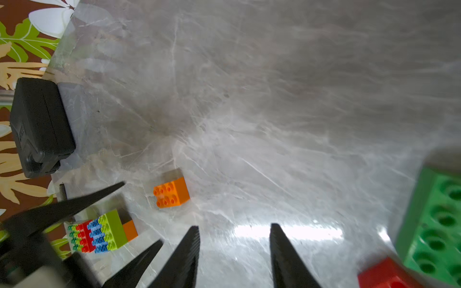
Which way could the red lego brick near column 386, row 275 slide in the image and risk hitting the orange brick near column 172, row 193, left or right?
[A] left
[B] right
A
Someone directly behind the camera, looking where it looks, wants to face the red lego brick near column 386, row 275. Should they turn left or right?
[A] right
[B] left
A
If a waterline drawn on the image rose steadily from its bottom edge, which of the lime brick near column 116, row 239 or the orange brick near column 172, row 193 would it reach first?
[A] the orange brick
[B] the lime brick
B
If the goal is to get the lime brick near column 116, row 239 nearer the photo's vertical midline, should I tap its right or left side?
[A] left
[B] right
A
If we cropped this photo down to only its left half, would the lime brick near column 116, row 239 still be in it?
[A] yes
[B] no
A
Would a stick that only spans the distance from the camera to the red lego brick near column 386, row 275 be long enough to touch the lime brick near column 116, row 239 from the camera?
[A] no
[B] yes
A
